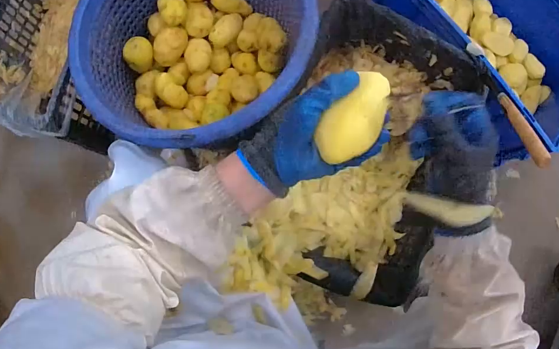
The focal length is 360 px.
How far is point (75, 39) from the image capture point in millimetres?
537

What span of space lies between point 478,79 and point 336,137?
465mm

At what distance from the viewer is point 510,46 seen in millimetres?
868

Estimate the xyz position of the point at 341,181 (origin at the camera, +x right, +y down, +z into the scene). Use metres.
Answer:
(0.124, 0.015, 0.714)

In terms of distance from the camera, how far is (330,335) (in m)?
0.868

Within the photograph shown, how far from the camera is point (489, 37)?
87.5cm

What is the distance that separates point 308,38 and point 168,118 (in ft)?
1.110

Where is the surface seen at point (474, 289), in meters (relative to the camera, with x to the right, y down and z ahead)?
(0.192, 0.122, 0.313)

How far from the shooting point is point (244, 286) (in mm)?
546

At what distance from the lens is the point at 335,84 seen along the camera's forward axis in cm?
34.4

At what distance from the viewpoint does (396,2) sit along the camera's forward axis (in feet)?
2.485

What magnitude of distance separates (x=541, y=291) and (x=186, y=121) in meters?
1.244

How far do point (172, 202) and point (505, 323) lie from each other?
0.363 metres

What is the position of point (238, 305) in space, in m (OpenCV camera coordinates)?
(-0.062, 0.190, 0.498)

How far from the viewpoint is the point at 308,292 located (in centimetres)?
85.3

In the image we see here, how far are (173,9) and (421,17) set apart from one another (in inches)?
21.84

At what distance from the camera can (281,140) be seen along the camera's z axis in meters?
0.344

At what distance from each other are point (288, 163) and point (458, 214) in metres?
0.174
